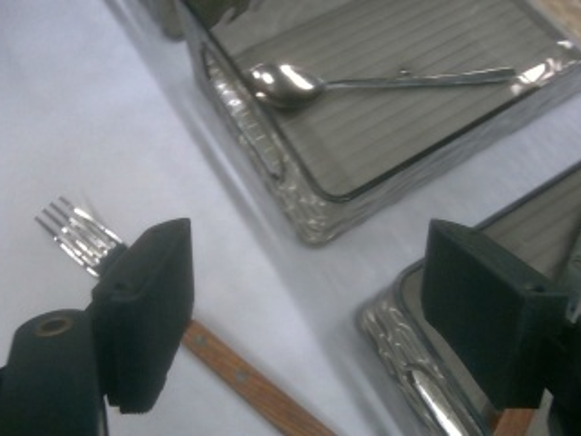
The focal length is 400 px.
what depth is the fork at (x=73, y=233) at
[inches] Tell me briefly. Approximately 8.9 inches.
what depth is pixel (x=371, y=416) at
[inches] Tell me briefly. Approximately 8.1 inches.
what depth is pixel (x=423, y=42) at
[inches] Tell me briefly. Approximately 11.4 inches.
what depth is pixel (x=80, y=266) at
[inches] Tell me briefly. Approximately 8.6 inches.
what depth is pixel (x=491, y=364) at
[inches] Tell me briefly. Approximately 3.0 inches.
